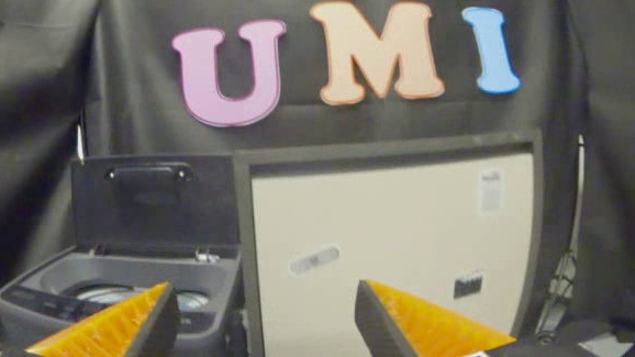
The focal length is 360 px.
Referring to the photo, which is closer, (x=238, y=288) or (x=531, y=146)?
(x=531, y=146)

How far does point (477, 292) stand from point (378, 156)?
23.4cm

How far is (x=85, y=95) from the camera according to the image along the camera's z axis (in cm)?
75.8

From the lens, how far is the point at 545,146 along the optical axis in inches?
35.17

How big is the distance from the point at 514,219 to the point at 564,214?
77.3 cm

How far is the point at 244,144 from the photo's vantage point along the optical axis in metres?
0.853

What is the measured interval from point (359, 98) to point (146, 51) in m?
0.572

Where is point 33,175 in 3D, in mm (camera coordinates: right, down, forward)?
(-607, 10, 603)

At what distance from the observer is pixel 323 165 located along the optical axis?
349 mm

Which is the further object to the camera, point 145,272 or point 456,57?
point 456,57

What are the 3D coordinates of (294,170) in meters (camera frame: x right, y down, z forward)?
(-0.022, -0.008, 0.348)

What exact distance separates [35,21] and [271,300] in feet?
2.812

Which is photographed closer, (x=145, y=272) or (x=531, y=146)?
(x=531, y=146)

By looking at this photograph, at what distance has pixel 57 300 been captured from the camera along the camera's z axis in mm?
382

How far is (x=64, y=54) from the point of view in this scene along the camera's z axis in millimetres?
661

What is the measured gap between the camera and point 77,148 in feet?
2.495

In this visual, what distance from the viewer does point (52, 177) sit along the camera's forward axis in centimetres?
66.8
